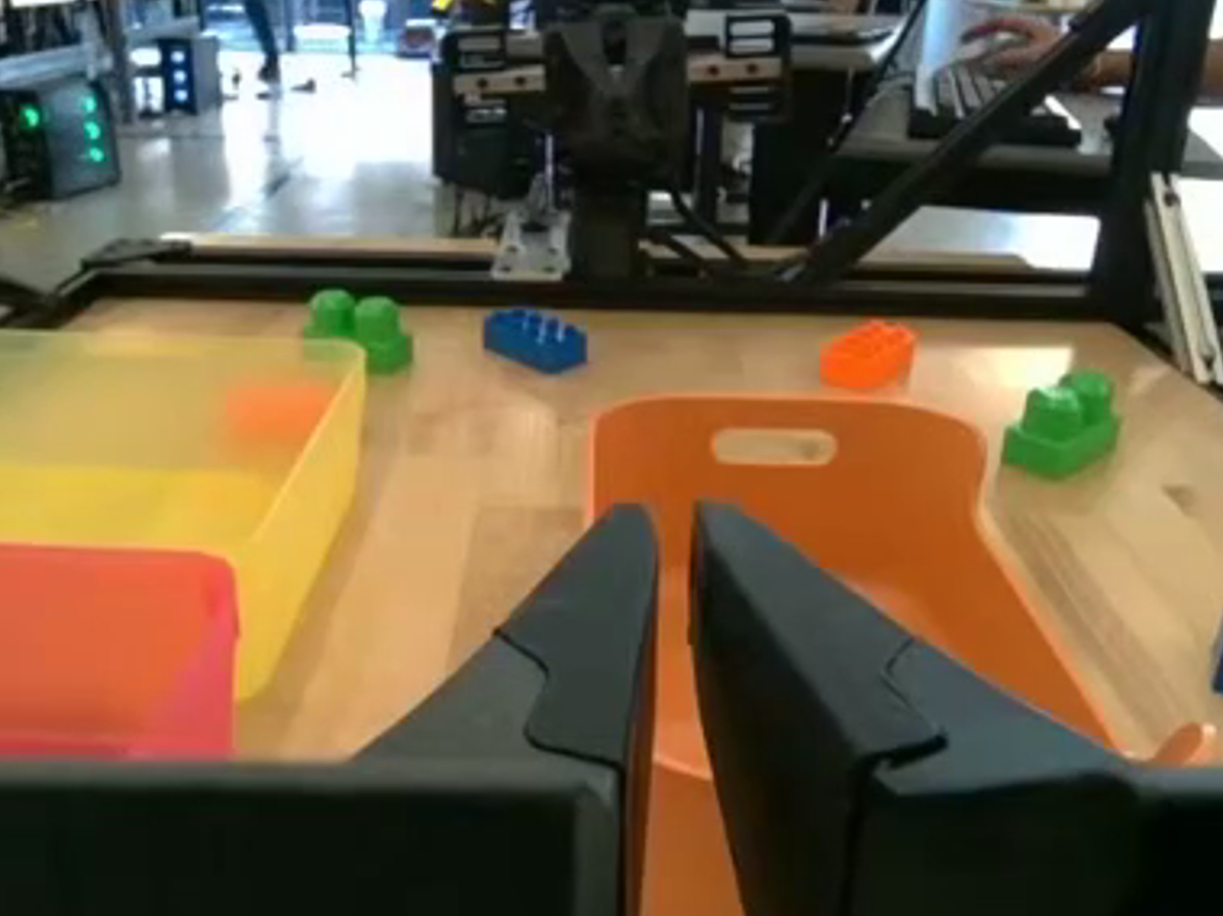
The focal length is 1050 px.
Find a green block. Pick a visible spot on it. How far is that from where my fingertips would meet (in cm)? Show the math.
Where the fingertips would meet: at (667, 566), depth ≈ 11.0 cm
Green block: at (1060, 440), depth ≈ 50.9 cm
Forward = object depth - fingertip depth = 50.9 - 11.0 = 39.9 cm
Right of the fingertips ≈ 22.9 cm
Down from the fingertips ≈ 0.8 cm
Straight-line distance = sqrt(forward^2 + right^2 + down^2) = sqrt(39.9^2 + 22.9^2 + 0.8^2) = 46.0 cm
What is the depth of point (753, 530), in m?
0.098
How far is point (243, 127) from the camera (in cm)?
543.4
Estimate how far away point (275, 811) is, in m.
0.035
